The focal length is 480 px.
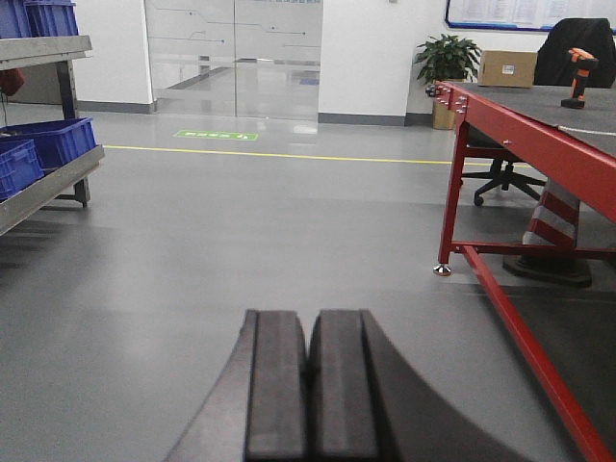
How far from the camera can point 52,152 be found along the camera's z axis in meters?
2.151

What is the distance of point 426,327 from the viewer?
1736mm

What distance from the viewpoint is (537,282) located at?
207.8cm

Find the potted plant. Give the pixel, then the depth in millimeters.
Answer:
[449, 59], 4695 millimeters

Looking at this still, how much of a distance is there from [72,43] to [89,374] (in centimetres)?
150.1

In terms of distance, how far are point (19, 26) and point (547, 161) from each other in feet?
6.138

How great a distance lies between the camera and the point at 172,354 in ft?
5.050

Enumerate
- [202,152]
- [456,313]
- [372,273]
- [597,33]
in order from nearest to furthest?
[456,313] → [372,273] → [597,33] → [202,152]

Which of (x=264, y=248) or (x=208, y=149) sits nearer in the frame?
(x=264, y=248)

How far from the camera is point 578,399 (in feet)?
4.683

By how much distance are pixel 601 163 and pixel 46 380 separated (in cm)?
154.4

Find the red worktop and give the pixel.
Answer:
[520,115]

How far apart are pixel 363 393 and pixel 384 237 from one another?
238.8 cm

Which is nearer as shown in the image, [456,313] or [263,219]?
[456,313]

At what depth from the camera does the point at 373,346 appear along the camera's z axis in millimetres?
99

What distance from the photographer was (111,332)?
1635 millimetres

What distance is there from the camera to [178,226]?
2464 mm

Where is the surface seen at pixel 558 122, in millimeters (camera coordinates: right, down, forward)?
(645, -244, 1245)

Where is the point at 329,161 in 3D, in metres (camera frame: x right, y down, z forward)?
(0.152, -0.435, 3.738)
